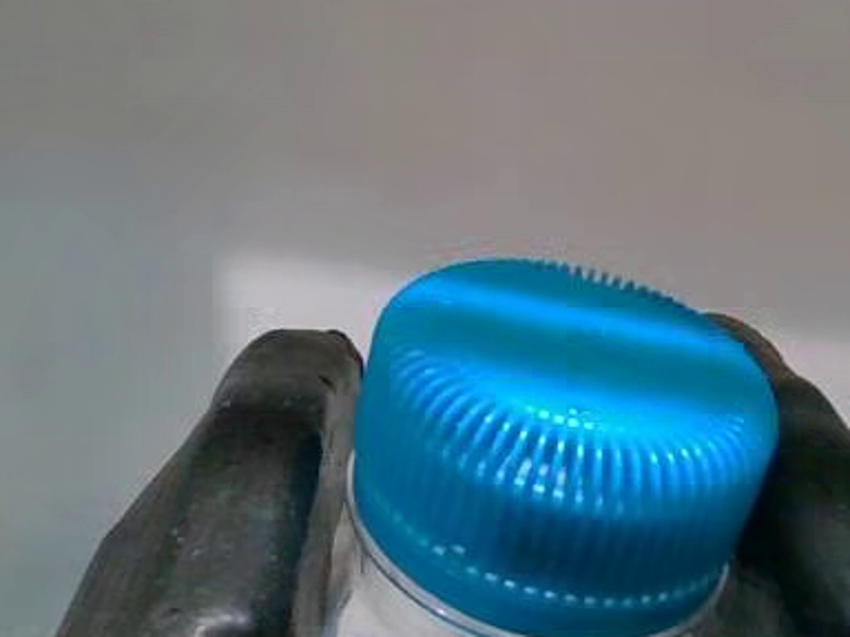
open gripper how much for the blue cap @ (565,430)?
1.1 in

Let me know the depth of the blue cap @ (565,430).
2.3 in

